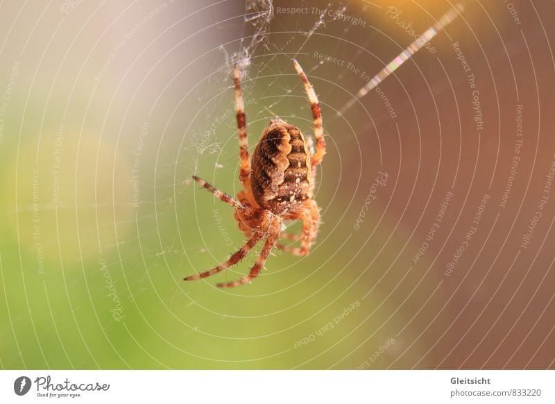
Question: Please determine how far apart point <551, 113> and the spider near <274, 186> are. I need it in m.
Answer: around 0.046 m

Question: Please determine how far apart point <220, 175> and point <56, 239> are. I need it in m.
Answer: around 0.024 m

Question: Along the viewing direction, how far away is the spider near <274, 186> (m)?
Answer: around 0.075 m

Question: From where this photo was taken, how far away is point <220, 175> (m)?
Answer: around 0.094 m

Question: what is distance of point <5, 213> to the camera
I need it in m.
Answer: around 0.085 m

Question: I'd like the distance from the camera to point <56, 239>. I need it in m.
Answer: around 0.087 m

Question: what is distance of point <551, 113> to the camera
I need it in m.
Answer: around 0.095 m

